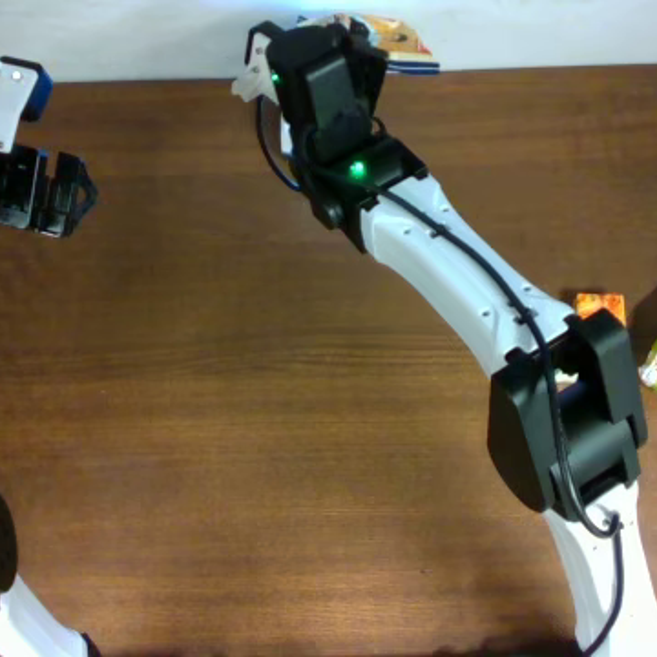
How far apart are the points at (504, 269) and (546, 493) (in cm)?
15.3
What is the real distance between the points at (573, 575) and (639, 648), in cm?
8.3
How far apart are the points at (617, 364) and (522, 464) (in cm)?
9.1
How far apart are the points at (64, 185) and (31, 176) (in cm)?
2.7
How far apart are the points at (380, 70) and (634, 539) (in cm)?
44.6
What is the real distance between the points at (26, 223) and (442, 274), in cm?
33.0
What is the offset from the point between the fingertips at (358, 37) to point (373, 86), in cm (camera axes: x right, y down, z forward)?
1.0, 7.1, -7.4
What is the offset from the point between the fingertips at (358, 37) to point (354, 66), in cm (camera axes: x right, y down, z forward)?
-0.8, 5.7, -8.6
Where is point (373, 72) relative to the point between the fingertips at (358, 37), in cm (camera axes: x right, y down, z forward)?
0.9, 6.1, -8.6
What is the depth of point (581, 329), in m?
0.529
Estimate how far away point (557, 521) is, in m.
0.589
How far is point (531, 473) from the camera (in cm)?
55.0
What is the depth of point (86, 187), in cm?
72.0
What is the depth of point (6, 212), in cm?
66.3
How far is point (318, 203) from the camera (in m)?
0.661
